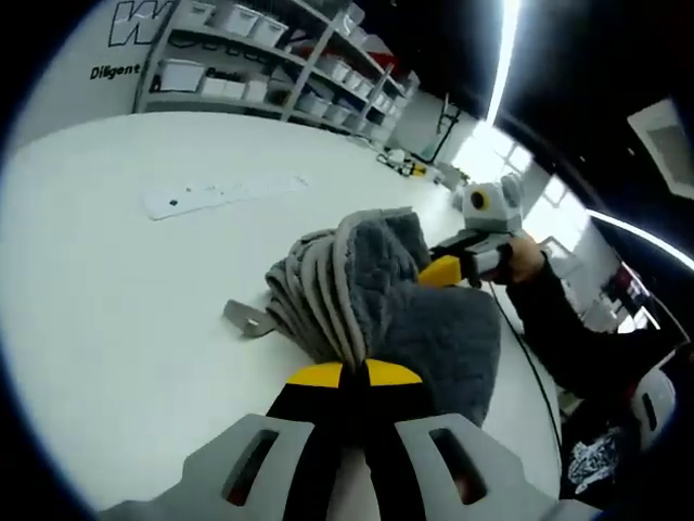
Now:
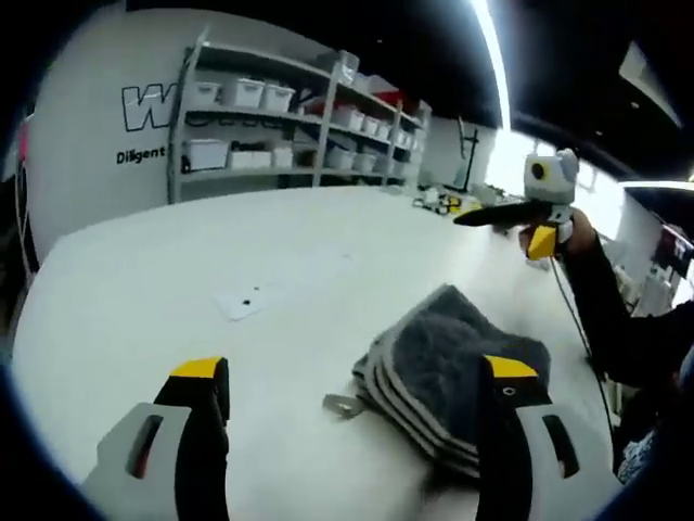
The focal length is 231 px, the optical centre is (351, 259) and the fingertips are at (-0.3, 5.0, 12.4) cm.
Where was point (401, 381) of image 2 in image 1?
[347, 284]
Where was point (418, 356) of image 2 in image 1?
[366, 265]
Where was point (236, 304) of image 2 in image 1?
[162, 203]
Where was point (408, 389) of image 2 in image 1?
[350, 296]
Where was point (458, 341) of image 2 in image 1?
[405, 273]
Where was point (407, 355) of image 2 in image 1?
[358, 256]
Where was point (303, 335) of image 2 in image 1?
[223, 239]
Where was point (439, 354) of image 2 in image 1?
[388, 275]
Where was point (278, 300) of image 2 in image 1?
[210, 205]
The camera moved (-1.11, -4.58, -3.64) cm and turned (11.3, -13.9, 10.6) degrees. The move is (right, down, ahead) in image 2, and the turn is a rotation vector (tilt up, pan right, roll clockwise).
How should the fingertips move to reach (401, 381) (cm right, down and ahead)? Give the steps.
Match in image 1: (347, 284)
Lens distortion: too large to triangulate
Depth by eye ~ 15.0 cm
Right of the camera ~ 3.7 cm
Down from the camera ~ 9.0 cm
From the fingertips = (right, down, depth) - fingertips = (3.7, 9.0, 15.0) - (-0.3, 5.0, 12.4) = (4.0, 4.0, 2.6) cm
Between the fingers? no
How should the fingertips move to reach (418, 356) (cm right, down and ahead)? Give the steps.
Match in image 1: (366, 265)
Lens distortion: too large to triangulate
Depth by eye ~ 17.1 cm
Right of the camera ~ 5.5 cm
Down from the camera ~ 7.9 cm
From the fingertips = (right, down, depth) - fingertips = (5.5, 7.9, 17.1) - (-0.3, 5.0, 12.4) = (5.8, 2.9, 4.7) cm
Between the fingers? no
